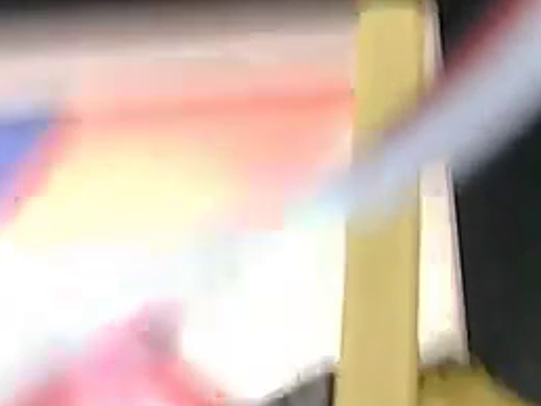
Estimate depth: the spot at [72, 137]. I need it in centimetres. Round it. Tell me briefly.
I'd say 18 centimeters.

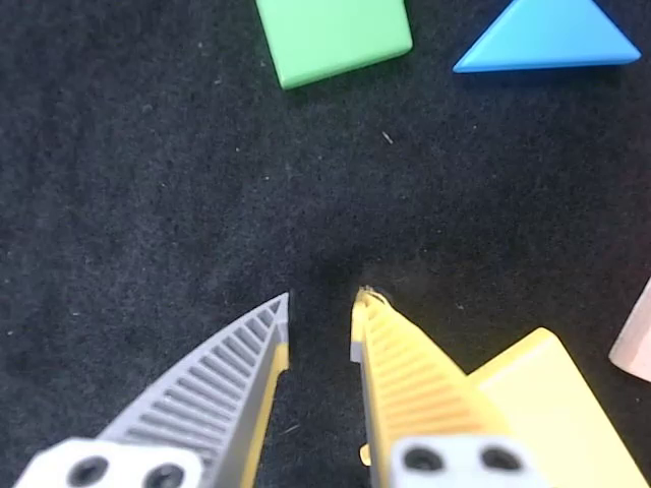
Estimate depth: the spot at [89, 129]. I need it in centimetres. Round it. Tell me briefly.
I'd say 14 centimeters.

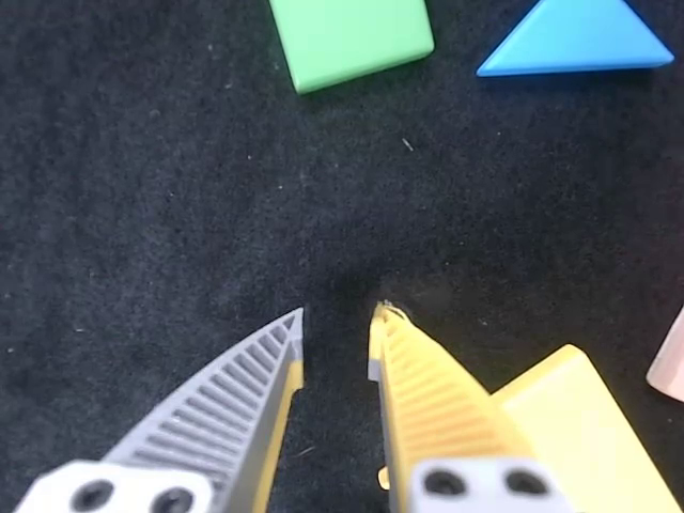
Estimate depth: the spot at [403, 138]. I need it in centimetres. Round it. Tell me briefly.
I'd say 14 centimeters.

